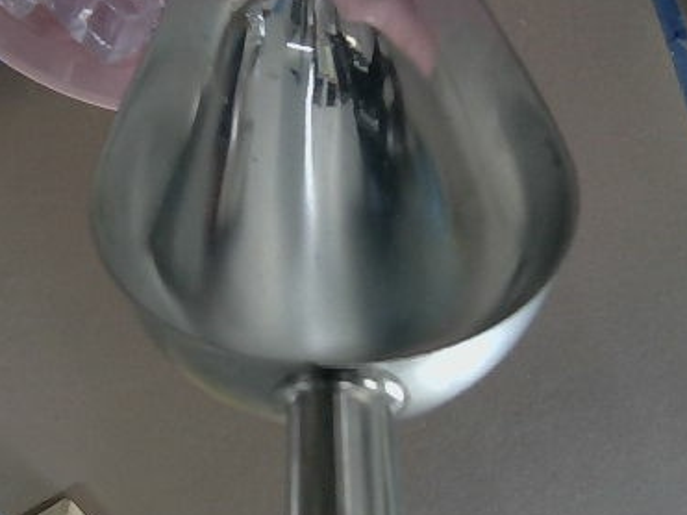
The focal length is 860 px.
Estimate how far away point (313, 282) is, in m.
0.140
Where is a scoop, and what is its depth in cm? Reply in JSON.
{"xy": [334, 212], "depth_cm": 14.7}
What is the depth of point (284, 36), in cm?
16.7
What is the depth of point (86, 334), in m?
0.410
